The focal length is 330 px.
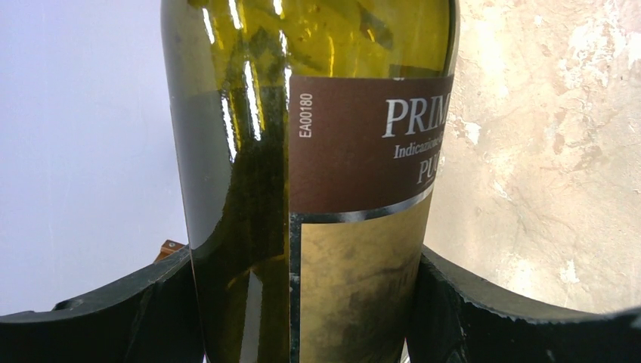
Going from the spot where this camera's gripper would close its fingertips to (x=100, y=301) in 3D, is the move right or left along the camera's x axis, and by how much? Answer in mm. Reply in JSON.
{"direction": "left", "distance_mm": 44}

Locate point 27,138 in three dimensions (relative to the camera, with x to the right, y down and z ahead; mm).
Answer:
(-482, -74, 520)

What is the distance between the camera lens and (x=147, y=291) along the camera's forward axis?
3.23 inches

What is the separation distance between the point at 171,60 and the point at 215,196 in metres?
0.030

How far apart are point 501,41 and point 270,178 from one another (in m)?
0.355

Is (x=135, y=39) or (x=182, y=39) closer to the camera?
(x=182, y=39)

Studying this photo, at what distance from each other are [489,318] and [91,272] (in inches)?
27.01

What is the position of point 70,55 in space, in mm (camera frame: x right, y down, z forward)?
(-455, -230, 572)

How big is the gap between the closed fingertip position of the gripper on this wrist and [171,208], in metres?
0.623

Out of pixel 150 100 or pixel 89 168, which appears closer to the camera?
pixel 89 168

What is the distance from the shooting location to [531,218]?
31.3cm

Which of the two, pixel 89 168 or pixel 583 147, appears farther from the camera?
pixel 89 168

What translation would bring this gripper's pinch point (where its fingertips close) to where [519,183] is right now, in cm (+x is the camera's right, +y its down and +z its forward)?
(20.0, -2.5, 17.1)

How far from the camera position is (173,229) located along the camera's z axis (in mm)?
681

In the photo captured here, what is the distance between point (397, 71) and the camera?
0.060 meters

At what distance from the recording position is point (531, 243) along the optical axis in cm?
31.4

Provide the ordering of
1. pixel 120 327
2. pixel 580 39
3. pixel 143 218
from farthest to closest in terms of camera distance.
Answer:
pixel 143 218
pixel 580 39
pixel 120 327

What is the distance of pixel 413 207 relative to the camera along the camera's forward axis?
0.075 metres

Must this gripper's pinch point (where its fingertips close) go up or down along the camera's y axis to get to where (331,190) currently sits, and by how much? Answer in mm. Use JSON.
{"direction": "up", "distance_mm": 23}

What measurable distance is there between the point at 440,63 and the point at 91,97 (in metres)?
0.707

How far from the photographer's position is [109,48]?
2.033 ft

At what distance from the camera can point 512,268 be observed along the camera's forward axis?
1.063ft

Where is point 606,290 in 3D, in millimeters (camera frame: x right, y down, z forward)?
(244, 92, 279)

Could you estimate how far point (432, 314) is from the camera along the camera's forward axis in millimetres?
92

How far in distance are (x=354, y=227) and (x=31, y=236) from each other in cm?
65.5

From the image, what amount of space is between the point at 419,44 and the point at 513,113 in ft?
1.031

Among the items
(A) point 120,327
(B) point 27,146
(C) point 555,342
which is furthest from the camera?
(B) point 27,146
